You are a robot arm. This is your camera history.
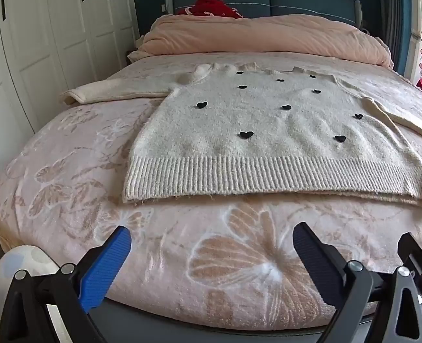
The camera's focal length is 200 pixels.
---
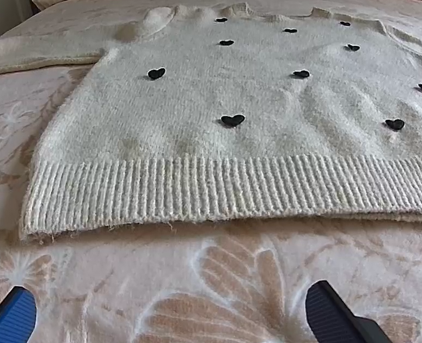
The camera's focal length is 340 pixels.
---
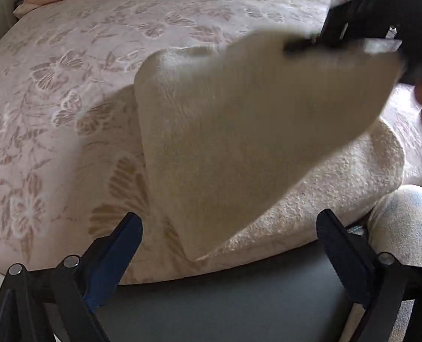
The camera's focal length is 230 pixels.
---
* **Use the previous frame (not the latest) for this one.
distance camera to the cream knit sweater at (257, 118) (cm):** 28.6
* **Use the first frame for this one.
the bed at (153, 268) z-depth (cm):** 16.2
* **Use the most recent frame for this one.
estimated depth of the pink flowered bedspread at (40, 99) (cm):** 30.8
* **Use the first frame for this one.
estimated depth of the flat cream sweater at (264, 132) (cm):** 28.8
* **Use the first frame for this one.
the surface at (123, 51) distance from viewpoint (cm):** 157.5
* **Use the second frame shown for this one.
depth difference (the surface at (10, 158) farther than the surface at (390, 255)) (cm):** 9.3
